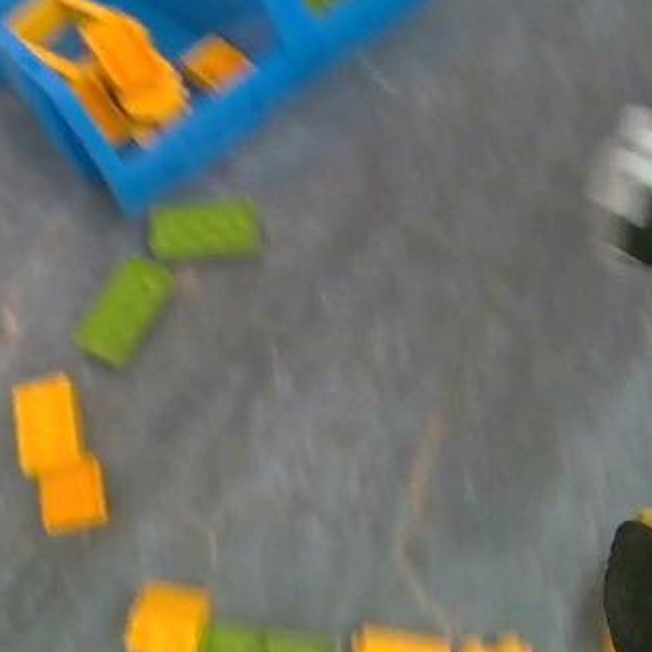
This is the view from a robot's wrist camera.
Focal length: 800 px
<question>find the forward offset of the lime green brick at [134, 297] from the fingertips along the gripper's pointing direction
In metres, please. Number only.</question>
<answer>0.343</answer>
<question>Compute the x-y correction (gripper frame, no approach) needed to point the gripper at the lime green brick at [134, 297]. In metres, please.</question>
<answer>left by 0.053, then down by 0.161</answer>
